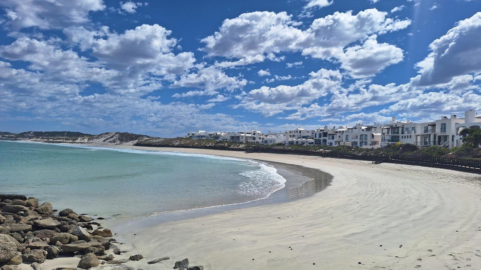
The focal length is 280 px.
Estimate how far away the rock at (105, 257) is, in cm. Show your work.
Opposite edges: (97, 258), (113, 256)
True size ≈ 36.0 cm
Size in the image = √((113 − 97)² + (258 − 256)²) = 16 px
Distance = focal length × true size / size in the image = 280 × 36.0 / 16 = 630.0 cm
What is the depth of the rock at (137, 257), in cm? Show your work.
Opposite edges: (128, 257), (143, 257)
True size ≈ 34.4 cm
Size in the image = 143 − 128 = 15 px
Distance = focal length × true size / size in the image = 280 × 34.4 / 15 = 642.1 cm
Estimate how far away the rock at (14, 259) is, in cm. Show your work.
Opposite edges: (5, 264), (20, 252)
True size ≈ 37.1 cm
Size in the image = √((20 − 5)² + (264 − 252)²) = 19 px
Distance = focal length × true size / size in the image = 280 × 37.1 / 19 = 546.7 cm
